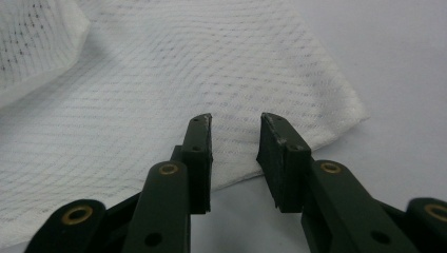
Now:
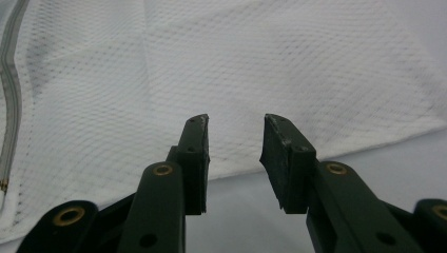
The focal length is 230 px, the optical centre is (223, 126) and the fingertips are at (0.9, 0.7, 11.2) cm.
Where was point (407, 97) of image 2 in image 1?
[295, 104]
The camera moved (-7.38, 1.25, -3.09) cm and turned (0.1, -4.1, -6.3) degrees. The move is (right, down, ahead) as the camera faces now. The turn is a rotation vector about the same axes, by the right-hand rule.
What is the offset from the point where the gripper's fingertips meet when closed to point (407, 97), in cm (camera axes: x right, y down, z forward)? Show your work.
In image 1: (295, 104)
Lens distortion: small
Corrected for the turn = (295, 104) rotated by (-0.1, 4.1, 6.3) degrees = (316, 113)
Disparity in x = 316 − 407 = -91 px
Pixels from centre = 316 − 223 = 93 px
Depth = (focal length × move right − pixels from centre × move ahead) / disparity = (230 × (-7.38) − 93 × (-3.09)) / (-91) = (-1697.4 − (-287.37)) / (-91) = -1410.03 / (-91) = 15.5 cm
Right of the camera ≈ 12.6 cm
Down from the camera ≈ -2.0 cm
Offset = (right, down, depth) − fingertips = (12.6, -2.0, 15.5) − (0.9, 0.7, 11.2) = (11.7, -2.7, 4.3) cm
Is that point where the fingertips would close? no
